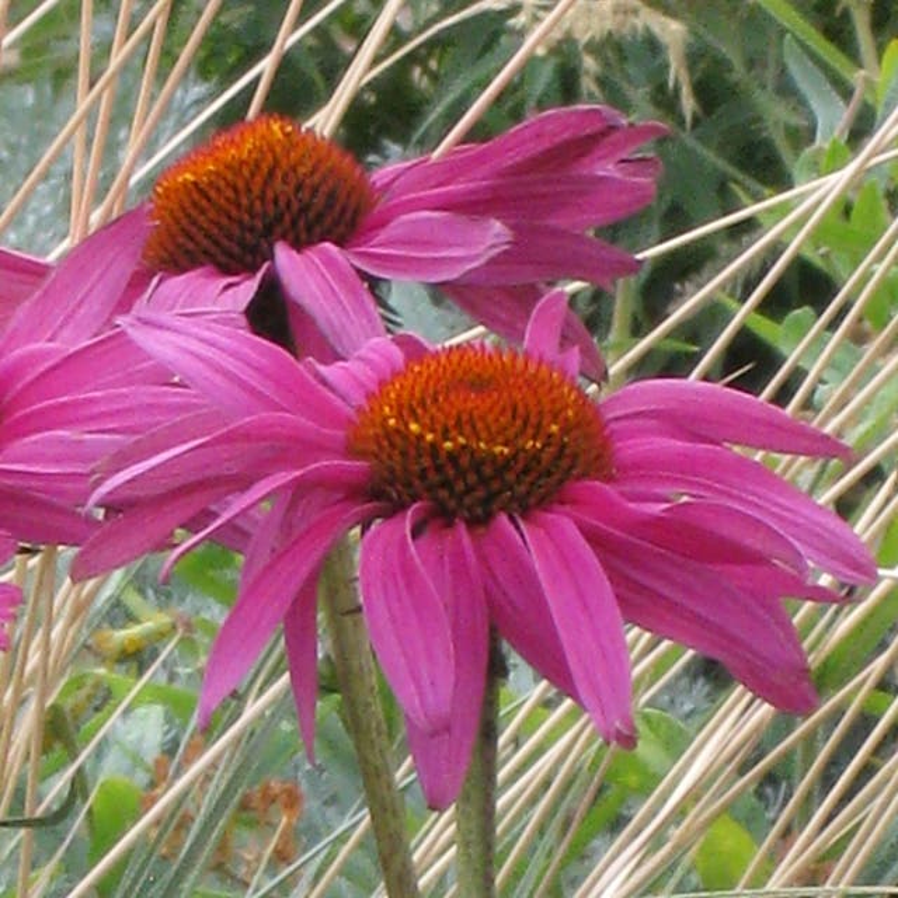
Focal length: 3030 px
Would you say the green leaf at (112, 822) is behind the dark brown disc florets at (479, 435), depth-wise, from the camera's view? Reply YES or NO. YES
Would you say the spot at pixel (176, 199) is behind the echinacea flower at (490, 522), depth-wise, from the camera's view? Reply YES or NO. YES
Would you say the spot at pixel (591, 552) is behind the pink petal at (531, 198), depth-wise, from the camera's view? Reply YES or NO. NO
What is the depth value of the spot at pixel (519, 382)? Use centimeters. 39.4cm
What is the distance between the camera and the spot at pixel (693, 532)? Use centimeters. 35.0cm
